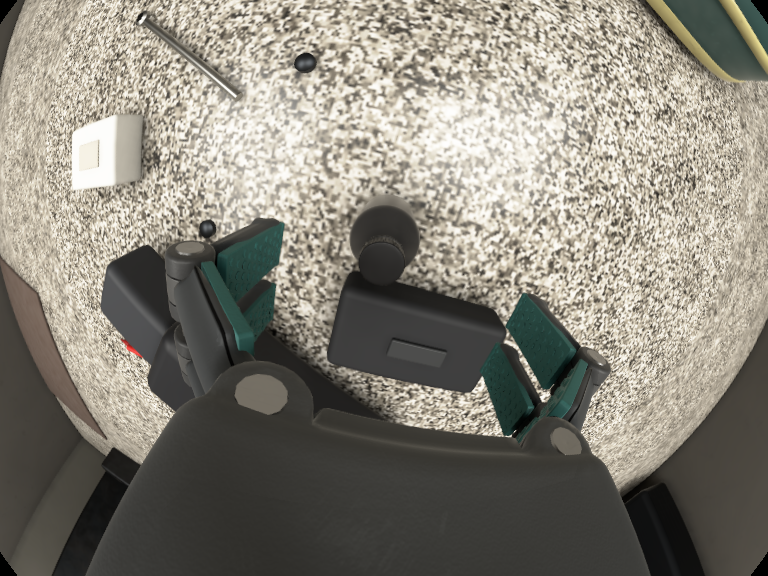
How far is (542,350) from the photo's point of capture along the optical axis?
98mm

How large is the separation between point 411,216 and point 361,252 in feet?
0.21

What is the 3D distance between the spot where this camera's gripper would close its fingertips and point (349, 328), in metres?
0.15

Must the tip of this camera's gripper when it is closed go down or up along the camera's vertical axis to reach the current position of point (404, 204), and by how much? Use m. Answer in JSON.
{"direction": "up", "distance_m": 0.081}

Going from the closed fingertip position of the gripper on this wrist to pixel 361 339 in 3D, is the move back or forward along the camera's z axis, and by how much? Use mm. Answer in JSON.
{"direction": "forward", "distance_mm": 149}

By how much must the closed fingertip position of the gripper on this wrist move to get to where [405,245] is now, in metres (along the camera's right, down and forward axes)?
(0.010, -0.037, 0.061)

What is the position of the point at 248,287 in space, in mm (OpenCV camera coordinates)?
(-48, 0, 92)

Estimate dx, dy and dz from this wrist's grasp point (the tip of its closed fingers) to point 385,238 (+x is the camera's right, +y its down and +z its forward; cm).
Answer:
(-0.4, -3.8, 3.6)

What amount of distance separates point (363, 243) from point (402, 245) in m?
0.03

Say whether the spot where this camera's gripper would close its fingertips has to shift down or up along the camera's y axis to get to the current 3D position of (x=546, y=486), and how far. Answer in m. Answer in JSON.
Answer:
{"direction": "down", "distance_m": 0.022}

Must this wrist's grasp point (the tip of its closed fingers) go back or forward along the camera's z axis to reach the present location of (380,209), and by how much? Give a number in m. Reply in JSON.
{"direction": "forward", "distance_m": 0.066}

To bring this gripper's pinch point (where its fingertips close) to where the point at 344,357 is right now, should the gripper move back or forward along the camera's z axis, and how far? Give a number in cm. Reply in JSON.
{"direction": "forward", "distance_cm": 16.0}

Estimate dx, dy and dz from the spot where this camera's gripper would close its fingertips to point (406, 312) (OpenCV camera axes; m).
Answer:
(0.016, 0.015, 0.134)

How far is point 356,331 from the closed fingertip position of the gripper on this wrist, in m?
0.15

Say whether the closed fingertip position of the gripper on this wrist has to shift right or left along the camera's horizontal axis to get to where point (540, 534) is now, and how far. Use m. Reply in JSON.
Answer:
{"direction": "right", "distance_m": 0.016}

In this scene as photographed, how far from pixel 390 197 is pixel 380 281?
4.26 inches

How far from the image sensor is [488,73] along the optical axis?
0.21 metres

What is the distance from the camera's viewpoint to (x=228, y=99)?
224mm

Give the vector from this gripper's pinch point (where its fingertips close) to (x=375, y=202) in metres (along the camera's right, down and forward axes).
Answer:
(-0.012, -0.078, 0.092)

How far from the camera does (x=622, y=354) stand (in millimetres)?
351
